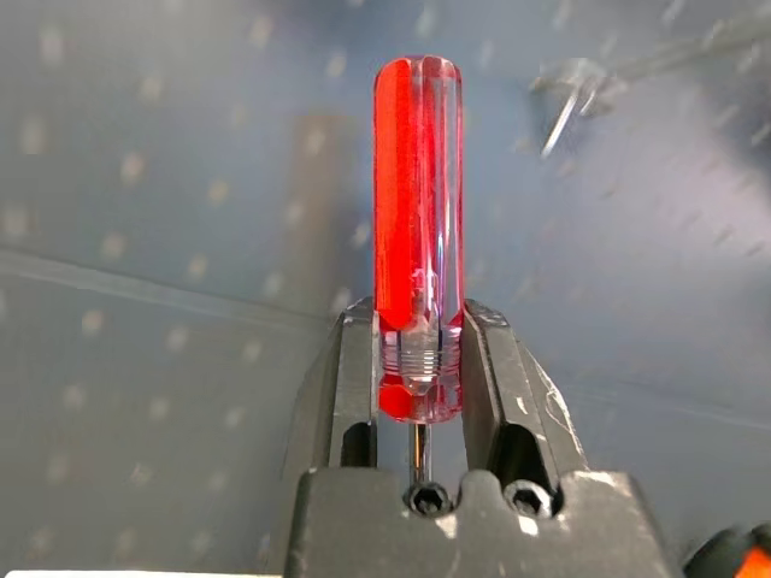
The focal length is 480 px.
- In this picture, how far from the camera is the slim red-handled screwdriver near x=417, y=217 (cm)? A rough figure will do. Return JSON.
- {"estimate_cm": 11}
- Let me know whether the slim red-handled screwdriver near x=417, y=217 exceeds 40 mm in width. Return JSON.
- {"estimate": false}
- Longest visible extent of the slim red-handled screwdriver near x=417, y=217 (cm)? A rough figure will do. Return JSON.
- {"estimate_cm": 9}
